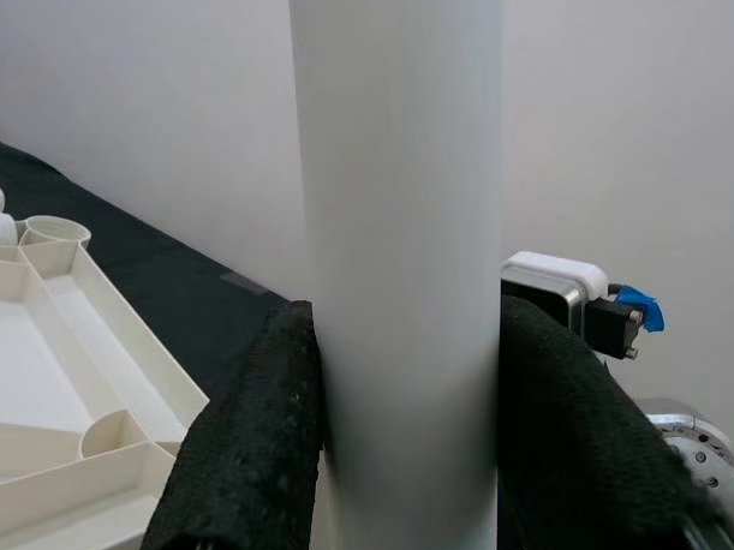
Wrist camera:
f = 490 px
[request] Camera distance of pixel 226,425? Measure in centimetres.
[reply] Close to 6.1 centimetres.
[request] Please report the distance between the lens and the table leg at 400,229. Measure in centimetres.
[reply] Somewhere near 6.8 centimetres.
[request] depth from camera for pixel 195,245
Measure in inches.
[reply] 24.5 inches or so.
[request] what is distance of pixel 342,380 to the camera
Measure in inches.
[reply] I'd say 3.1 inches.
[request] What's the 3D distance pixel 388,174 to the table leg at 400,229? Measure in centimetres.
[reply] Approximately 0.8 centimetres.
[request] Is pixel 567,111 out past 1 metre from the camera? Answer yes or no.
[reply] no
